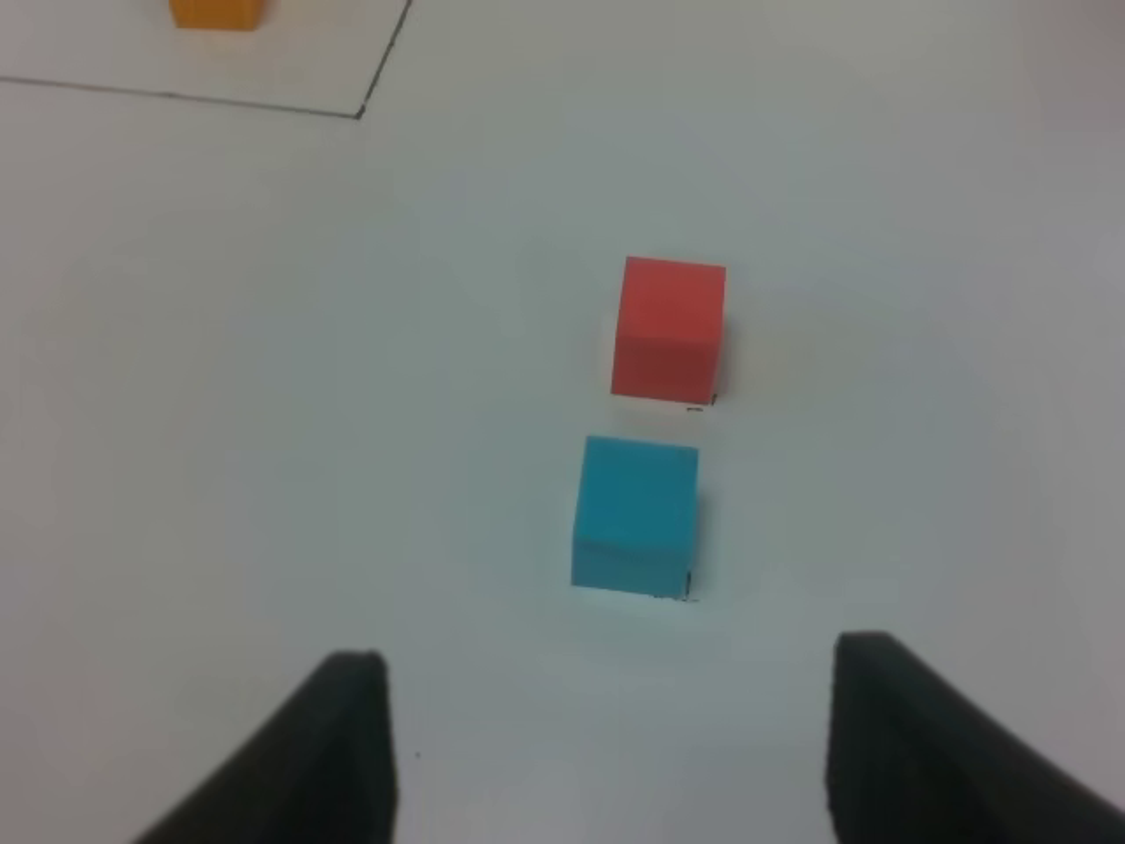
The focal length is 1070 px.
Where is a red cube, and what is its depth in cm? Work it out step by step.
Pixel: (668, 324)
Edges: (662, 399), (678, 263)
Size in pixels = sqrt((678 - 662)^2 + (399 - 263)^2) = 137 px
Real size: about 5.5 cm
Depth = focal length * real size / size in pixels = 1070 * 5.5 / 137 = 43.0 cm
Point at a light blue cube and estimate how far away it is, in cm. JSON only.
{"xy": [633, 510], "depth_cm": 36.9}
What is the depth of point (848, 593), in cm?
39.7
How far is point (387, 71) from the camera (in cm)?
55.8
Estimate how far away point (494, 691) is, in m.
0.372
